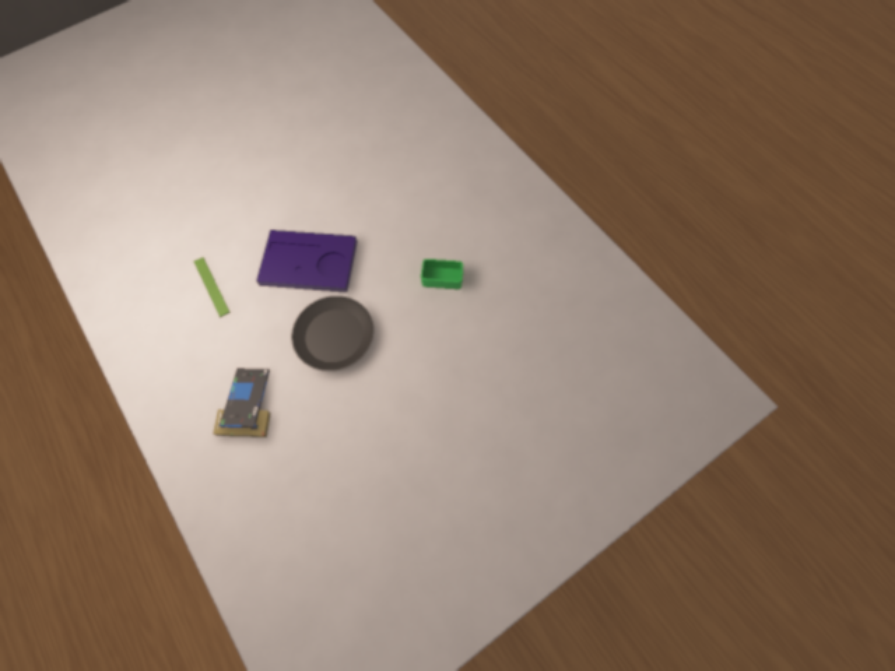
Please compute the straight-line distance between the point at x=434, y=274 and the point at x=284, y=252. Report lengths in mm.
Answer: 262
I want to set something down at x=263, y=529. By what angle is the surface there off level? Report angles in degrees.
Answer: 0
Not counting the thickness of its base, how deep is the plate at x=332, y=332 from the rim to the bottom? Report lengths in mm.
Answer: 13
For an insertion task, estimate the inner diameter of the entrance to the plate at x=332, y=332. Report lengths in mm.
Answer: 130
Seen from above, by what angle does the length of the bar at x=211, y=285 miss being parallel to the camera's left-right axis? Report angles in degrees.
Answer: 59
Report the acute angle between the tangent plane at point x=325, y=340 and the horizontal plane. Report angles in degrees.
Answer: 0
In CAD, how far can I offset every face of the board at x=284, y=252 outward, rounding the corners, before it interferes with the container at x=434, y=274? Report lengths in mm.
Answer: 123
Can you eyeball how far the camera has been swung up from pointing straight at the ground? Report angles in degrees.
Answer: 24
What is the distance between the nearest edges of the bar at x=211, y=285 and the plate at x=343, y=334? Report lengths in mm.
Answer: 118
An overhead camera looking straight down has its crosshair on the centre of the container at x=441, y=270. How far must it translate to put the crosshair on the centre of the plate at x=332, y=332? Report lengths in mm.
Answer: 207
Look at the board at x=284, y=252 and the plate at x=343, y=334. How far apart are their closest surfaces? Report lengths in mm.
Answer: 13
